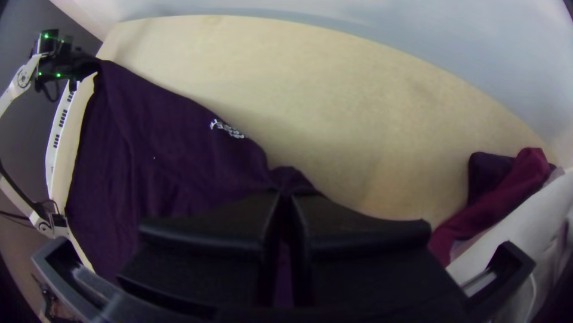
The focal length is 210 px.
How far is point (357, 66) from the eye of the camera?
0.639 ft

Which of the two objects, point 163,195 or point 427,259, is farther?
point 163,195

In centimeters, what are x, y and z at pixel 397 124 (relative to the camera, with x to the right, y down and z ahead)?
(10.3, -1.2, 17.1)

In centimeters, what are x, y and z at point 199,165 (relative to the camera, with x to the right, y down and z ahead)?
(-8.8, 2.9, 19.0)

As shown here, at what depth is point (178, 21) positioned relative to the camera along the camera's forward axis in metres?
0.30

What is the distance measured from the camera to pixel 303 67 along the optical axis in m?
0.21

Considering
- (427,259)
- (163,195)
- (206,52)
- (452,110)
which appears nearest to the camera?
(427,259)

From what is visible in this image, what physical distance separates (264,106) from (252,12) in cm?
18.1

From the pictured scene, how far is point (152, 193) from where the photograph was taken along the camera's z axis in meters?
0.20

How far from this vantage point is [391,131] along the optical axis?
0.17m

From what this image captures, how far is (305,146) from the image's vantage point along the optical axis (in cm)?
18.7

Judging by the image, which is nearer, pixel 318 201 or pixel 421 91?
pixel 318 201

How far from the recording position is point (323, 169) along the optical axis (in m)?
0.18

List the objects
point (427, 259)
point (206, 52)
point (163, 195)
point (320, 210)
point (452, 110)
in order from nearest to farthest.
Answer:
point (427, 259), point (320, 210), point (452, 110), point (163, 195), point (206, 52)

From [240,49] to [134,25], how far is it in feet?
1.40

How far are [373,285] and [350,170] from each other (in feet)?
0.48

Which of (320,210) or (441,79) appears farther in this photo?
(441,79)

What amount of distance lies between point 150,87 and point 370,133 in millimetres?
297

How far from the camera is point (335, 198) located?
16.9 centimetres

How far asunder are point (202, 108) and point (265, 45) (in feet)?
0.35

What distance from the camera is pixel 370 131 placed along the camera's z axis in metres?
0.18

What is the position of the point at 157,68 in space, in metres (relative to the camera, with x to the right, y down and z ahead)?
(-0.215, -0.114, 0.277)
